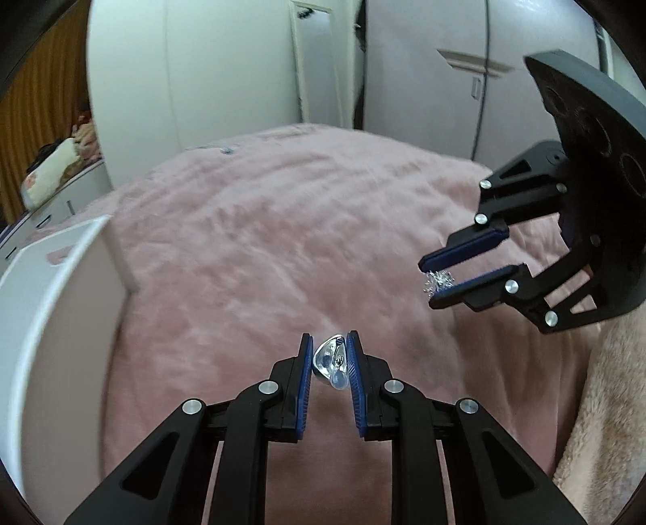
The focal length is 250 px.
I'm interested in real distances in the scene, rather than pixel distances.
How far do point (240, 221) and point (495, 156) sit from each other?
155.1 cm

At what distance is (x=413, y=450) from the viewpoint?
2.02 inches

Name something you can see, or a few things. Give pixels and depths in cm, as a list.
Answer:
- smooth silver earring (330, 360): 11.2 cm
- spiky silver earring (437, 280): 13.9 cm
- pink bedspread (250, 242): 28.6 cm

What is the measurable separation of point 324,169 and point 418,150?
0.889 ft

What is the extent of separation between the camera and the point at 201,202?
363mm

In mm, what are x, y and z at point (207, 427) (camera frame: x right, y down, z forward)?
(-37, 47, 61)

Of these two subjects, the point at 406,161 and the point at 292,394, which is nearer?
the point at 292,394

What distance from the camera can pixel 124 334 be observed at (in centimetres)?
18.3

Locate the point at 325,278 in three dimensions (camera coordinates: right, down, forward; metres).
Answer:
(0.000, 0.000, 0.247)

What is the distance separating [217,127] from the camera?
3.446 ft

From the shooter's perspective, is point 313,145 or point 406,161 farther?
point 313,145

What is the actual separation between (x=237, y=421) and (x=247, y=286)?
184 millimetres

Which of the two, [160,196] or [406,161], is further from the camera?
[406,161]

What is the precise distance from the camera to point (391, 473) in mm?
124

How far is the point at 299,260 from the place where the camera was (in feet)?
0.87

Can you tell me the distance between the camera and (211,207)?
35.0 cm

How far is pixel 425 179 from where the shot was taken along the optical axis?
0.38 meters

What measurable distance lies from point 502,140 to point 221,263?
161.4 centimetres
